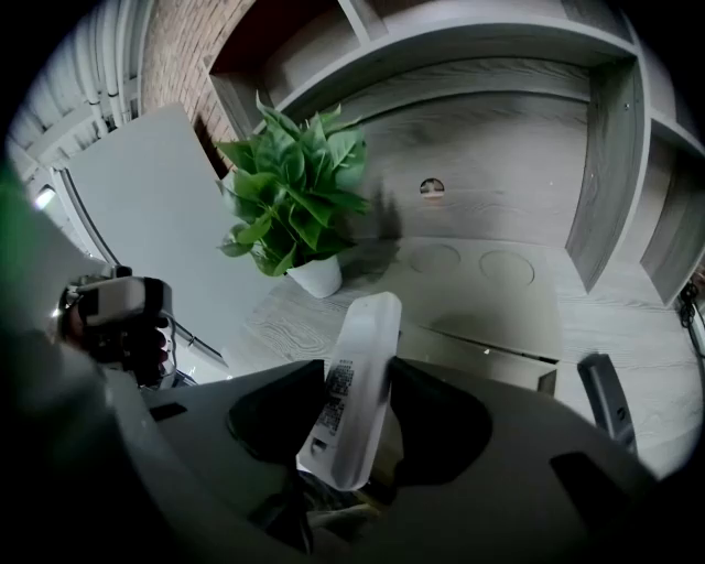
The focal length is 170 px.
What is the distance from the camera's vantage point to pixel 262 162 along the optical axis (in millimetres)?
144

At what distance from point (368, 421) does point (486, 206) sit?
0.383 m

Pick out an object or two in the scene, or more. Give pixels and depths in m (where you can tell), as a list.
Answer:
- white remote control [358, 384]: 0.087 m
- box [495, 299]: 0.164 m
- potted green plant [291, 197]
- dark bar [607, 399]

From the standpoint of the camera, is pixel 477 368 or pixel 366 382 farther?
pixel 477 368

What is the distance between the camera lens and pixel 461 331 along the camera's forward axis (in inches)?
6.19

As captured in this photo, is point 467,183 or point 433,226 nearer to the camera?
point 467,183

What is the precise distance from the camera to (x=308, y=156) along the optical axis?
0.514 feet

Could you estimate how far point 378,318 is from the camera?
0.348ft

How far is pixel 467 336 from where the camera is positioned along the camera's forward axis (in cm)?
15.1

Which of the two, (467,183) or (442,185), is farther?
(442,185)

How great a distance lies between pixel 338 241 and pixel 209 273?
2.093ft

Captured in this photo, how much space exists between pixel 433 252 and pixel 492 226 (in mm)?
171

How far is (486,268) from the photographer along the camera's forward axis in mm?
199

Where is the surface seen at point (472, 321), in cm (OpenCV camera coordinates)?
(12.7, 4.4, 15.9)

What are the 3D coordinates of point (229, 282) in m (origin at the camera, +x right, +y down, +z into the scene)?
(-0.544, 0.008, 0.617)

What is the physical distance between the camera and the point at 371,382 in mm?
86

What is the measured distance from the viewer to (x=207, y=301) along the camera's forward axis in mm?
543

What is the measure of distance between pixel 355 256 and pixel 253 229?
26.9 cm
